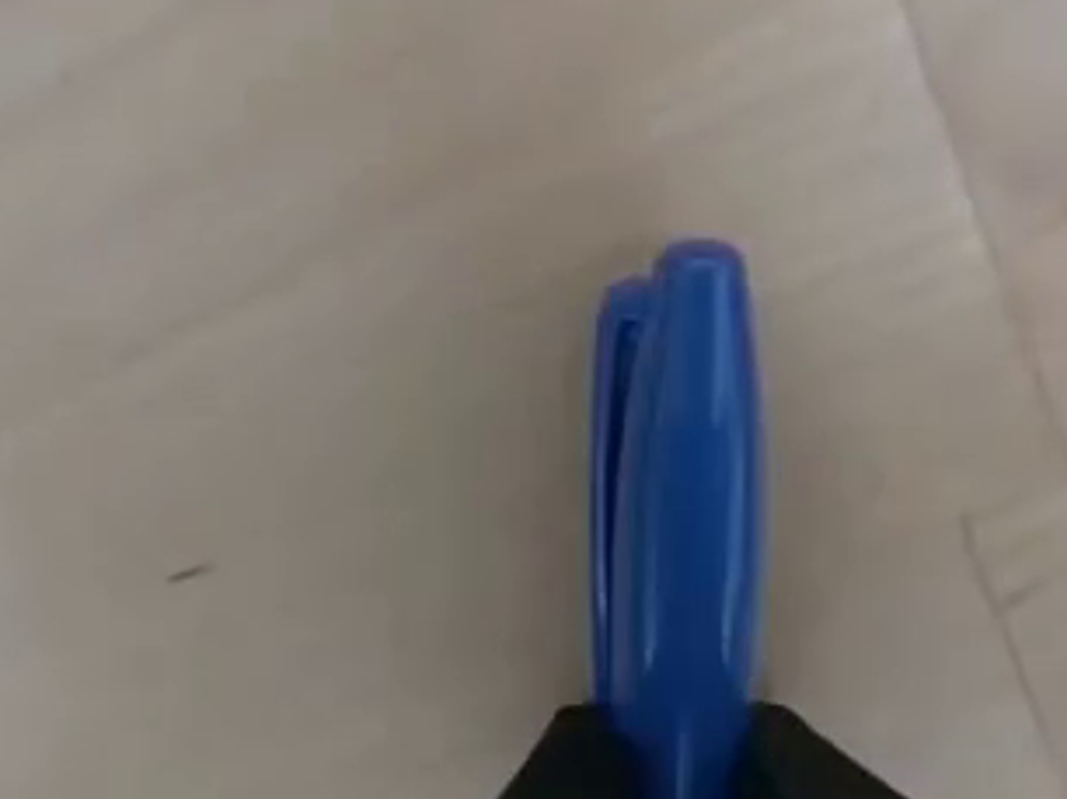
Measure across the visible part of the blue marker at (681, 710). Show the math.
Real size: about 1.2 cm
Endpoints: (608, 710), (747, 710)
Size in the image = 747 - 608 = 139 px
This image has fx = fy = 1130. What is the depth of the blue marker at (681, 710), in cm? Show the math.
Distance = focal length * real size / size in the image = 1130 * 1.2 / 139 = 9.8 cm
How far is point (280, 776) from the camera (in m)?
0.126
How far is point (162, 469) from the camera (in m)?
0.114
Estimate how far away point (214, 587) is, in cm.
11.8
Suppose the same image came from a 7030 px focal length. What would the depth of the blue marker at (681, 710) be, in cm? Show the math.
Distance = focal length * real size / size in the image = 7030 * 1.2 / 139 = 60.7 cm
